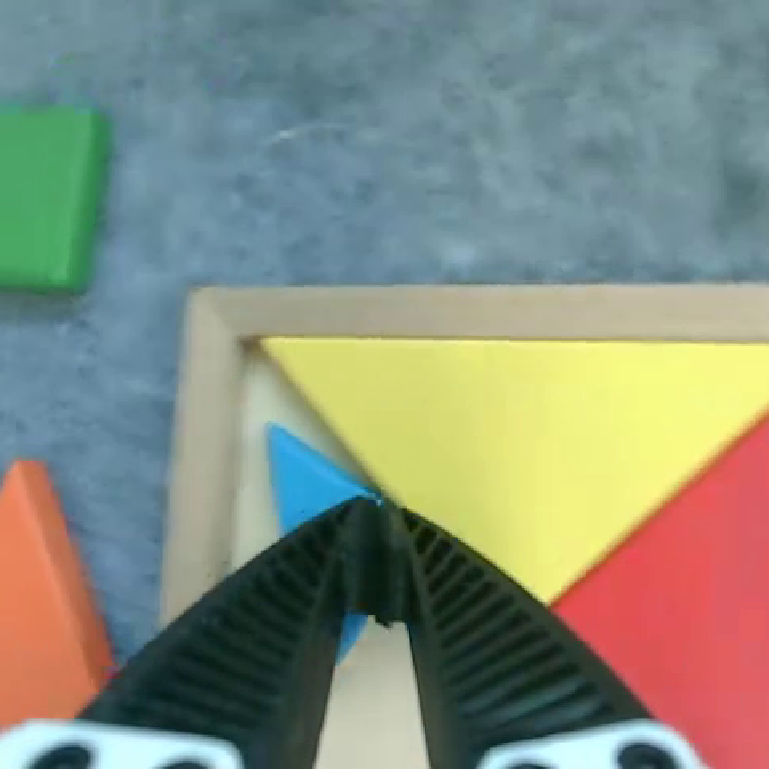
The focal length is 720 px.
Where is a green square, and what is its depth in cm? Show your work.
Pixel: (8, 197)
Edges: (4, 286), (18, 109)
Size in the image = √((18 − 4)² + (286 − 109)²) = 178 px
Real size ≈ 3.5 cm
Depth = focal length × real size ÷ size in the image = 720 × 3.5 ÷ 178 = 14.2 cm
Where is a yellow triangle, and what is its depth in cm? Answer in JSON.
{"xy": [537, 434], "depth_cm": 11.8}
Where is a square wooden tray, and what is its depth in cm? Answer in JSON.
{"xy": [537, 306], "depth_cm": 12.0}
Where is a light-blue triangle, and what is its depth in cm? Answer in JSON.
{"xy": [303, 471], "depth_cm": 12.9}
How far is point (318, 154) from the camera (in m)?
0.137
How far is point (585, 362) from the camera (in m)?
0.118
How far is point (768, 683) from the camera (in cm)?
10.9
